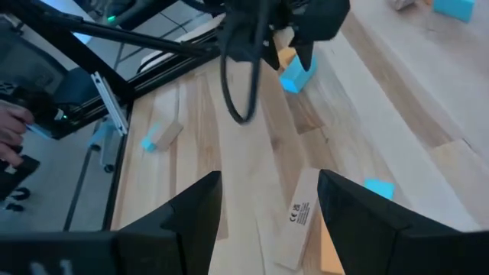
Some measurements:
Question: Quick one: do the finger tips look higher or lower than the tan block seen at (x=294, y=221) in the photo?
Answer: Higher.

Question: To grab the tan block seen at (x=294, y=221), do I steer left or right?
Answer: Right.

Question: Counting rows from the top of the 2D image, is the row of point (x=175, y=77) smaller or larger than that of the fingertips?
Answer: Smaller.

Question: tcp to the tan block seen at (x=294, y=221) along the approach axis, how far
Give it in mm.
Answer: Around 146 millimeters.

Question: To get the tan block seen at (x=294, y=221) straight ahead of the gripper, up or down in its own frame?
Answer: Down.

